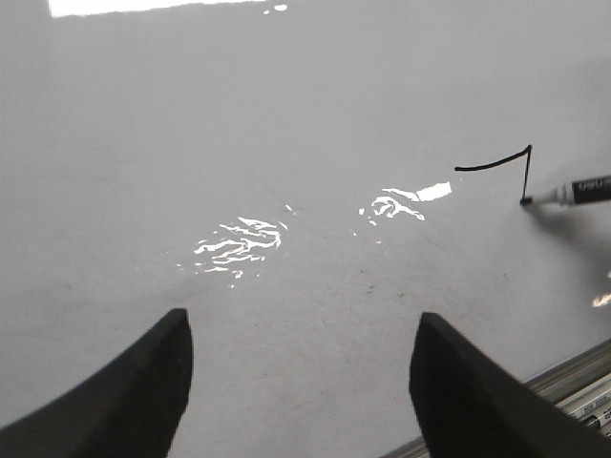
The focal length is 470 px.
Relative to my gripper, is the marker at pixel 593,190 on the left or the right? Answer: right
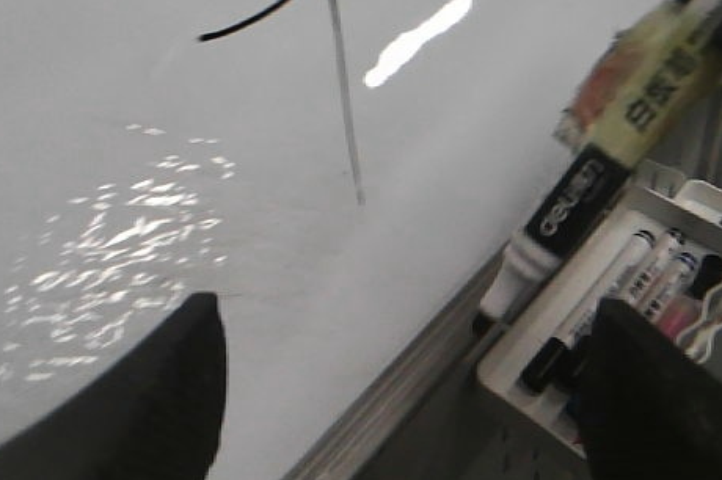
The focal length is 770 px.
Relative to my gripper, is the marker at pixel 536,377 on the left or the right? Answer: right
